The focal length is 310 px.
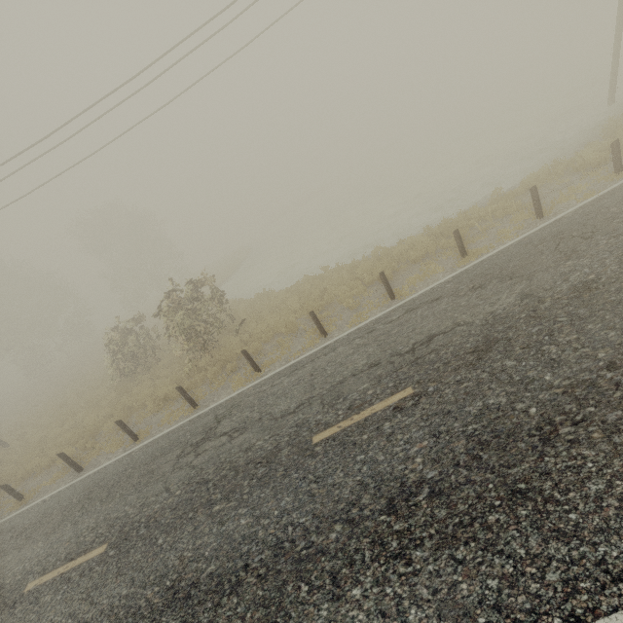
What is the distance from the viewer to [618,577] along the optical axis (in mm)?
2938

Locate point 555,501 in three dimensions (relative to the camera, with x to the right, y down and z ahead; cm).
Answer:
(282, 220, 360)

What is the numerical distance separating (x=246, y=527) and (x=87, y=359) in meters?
35.0

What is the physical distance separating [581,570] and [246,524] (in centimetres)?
461

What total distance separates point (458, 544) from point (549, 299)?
4929 millimetres

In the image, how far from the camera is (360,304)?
11.1 metres

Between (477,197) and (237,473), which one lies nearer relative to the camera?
(237,473)

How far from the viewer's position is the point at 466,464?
4.41 meters

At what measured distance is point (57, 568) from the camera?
7.01 m

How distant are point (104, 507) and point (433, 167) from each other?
31517mm

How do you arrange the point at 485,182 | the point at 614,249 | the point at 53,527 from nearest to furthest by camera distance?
1. the point at 614,249
2. the point at 53,527
3. the point at 485,182

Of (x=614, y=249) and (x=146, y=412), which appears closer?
(x=614, y=249)

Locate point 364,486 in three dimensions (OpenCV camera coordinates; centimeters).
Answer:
(84, 275, 491)

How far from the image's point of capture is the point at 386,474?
488cm

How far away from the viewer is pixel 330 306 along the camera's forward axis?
40.5 ft

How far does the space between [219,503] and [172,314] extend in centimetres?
918

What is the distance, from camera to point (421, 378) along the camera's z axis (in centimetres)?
618

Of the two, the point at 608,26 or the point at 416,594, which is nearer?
the point at 416,594

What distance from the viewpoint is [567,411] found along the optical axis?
4.32 meters

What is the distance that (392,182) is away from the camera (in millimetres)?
32906

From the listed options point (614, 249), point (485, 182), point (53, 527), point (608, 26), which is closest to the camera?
point (614, 249)
